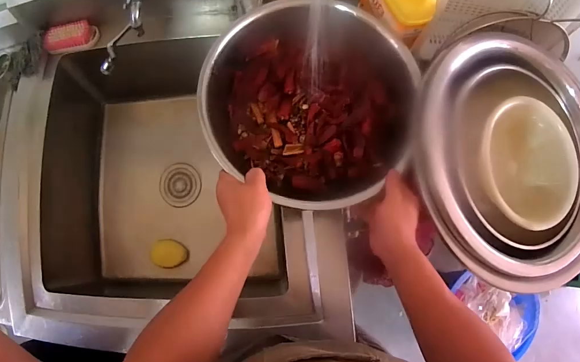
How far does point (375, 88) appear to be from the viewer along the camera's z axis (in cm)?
57.7

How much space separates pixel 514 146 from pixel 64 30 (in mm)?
950

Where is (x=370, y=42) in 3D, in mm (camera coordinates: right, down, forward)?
(129, -229, 545)

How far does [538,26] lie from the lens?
56.3cm

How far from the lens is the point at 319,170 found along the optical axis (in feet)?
1.86

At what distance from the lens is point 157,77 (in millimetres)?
1046

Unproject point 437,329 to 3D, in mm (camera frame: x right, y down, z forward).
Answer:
(178, 191, 391)

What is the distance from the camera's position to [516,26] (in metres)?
0.56

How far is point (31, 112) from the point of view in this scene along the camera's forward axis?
58.7 centimetres

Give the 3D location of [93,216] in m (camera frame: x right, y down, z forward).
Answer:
(-0.505, 0.098, 0.805)

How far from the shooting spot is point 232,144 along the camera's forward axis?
0.54 metres

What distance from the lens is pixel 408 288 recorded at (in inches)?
16.83

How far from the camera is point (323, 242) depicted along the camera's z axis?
23.82 inches
